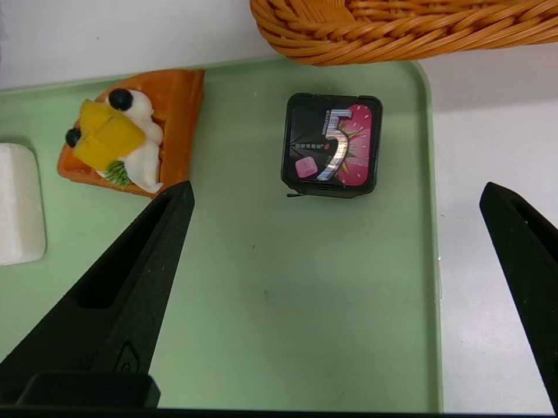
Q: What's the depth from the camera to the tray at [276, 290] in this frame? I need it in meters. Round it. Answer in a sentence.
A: That's 0.26 m.
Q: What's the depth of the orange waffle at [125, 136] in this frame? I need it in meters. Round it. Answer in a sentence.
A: That's 0.21 m.
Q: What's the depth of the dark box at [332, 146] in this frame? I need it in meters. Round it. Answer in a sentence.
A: That's 0.16 m.
